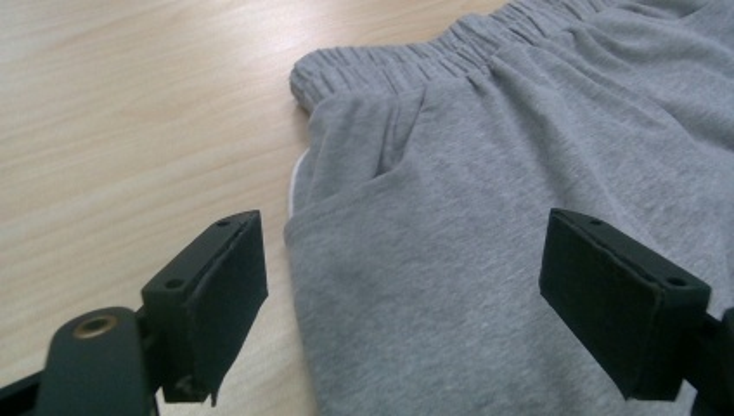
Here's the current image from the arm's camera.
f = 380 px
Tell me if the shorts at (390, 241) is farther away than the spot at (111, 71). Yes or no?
No.

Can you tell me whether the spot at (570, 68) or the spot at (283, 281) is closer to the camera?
The spot at (283, 281).

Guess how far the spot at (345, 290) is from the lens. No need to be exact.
15 cm.

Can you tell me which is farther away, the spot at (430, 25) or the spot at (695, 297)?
The spot at (430, 25).

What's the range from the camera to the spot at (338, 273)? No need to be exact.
15 cm.

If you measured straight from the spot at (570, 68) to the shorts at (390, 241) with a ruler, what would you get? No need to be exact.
15 cm.

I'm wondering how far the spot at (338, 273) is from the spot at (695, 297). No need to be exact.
11 cm.

